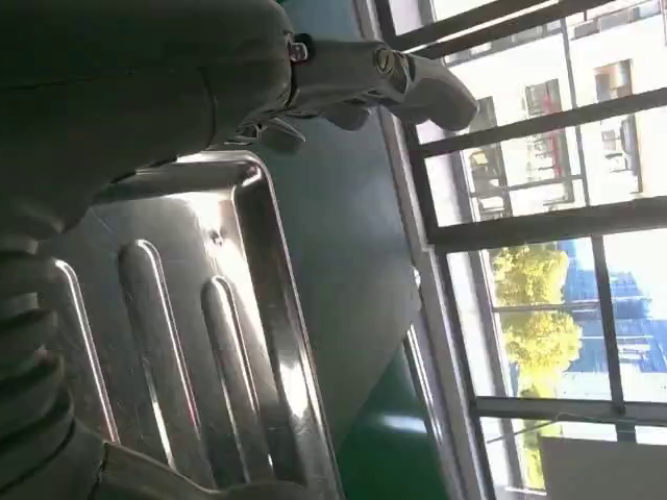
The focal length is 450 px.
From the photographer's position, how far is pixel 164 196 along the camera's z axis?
9.45 inches

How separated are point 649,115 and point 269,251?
2520 mm

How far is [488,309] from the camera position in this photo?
8.385ft

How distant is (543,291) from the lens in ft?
7.864

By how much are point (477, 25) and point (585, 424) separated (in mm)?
2230

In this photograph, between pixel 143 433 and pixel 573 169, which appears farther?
pixel 573 169

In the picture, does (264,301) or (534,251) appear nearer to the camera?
(264,301)

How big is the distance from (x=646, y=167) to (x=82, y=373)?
2.612 metres

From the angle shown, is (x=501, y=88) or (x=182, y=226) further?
(x=501, y=88)

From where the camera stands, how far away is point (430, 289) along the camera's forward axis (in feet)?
8.346

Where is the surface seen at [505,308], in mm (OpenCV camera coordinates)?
(970, 332, 2506)

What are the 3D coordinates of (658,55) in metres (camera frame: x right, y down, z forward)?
(1.561, -0.935, 2.124)

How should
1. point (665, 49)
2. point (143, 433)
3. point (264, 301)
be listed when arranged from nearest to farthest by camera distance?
point (143, 433)
point (264, 301)
point (665, 49)

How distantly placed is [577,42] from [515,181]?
0.763 metres

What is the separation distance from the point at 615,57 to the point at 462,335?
1.664 m

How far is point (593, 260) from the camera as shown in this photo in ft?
7.421

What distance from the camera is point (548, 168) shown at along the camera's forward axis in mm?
2387

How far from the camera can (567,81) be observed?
2323 mm

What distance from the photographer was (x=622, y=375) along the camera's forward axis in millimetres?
2234

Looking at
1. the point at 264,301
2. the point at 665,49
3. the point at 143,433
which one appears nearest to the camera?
the point at 143,433

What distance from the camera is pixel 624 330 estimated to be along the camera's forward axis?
2207 mm

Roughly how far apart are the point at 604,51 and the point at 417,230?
1.298m

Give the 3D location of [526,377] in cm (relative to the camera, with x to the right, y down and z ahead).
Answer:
(108.2, 71.6, 248.4)
